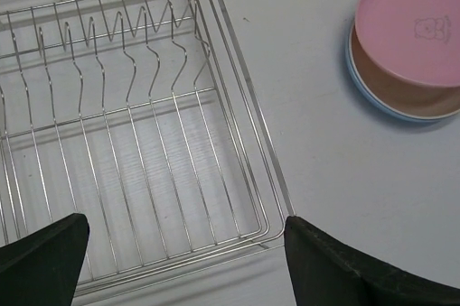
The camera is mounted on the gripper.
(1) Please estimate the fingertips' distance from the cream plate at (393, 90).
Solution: Distance is 449 millimeters.
